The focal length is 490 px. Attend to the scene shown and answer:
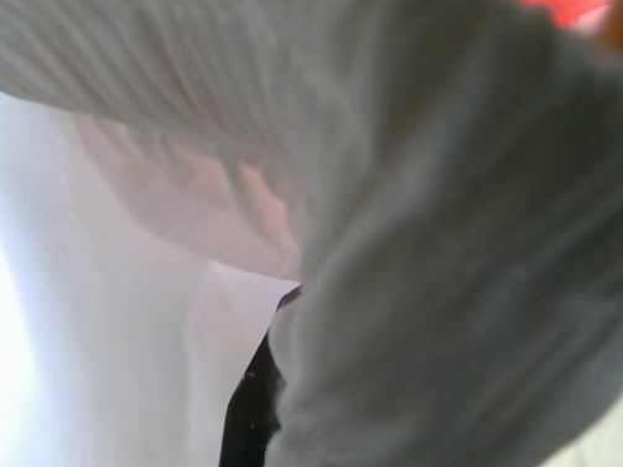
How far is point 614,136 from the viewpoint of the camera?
6.6 cm

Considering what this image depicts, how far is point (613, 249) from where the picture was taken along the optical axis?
70mm

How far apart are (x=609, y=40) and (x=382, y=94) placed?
0.03m

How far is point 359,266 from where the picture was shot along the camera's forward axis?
0.249 feet

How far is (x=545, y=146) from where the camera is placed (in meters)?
0.07

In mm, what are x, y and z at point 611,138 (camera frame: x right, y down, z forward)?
(39, -12, 66)

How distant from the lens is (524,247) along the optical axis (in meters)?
0.07

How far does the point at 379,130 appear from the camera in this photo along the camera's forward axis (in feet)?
0.26

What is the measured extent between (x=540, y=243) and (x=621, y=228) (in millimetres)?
11

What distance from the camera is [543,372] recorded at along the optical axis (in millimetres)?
73

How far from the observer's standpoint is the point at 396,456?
0.07 metres

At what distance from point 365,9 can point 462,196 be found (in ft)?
0.10

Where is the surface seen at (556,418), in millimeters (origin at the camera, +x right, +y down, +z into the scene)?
(37, 28, 76)

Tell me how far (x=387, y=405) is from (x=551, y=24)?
55 millimetres

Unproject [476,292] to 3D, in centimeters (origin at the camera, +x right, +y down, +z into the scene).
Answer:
(2.3, 0.8, 7.0)

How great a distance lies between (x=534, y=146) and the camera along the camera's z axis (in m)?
0.07

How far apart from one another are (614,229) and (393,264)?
30 mm

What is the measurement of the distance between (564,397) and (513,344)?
0.01 meters
